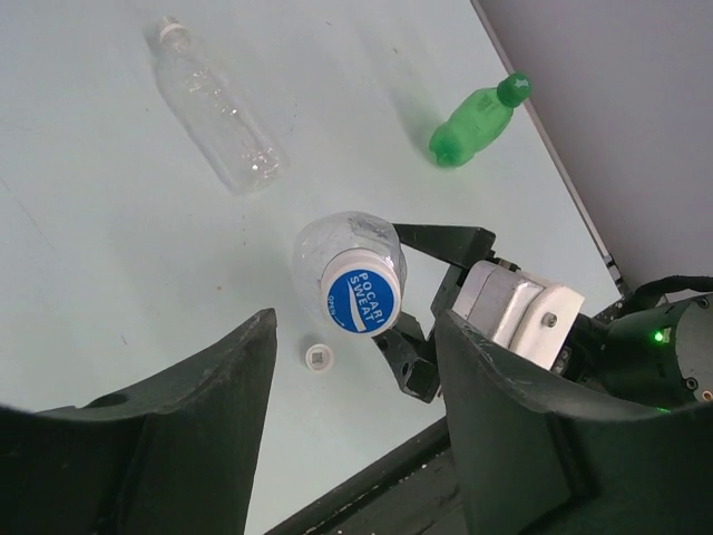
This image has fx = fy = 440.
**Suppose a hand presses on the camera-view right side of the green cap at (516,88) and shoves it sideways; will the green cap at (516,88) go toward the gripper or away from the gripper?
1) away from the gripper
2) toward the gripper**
2

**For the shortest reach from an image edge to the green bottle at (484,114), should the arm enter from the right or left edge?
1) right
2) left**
1

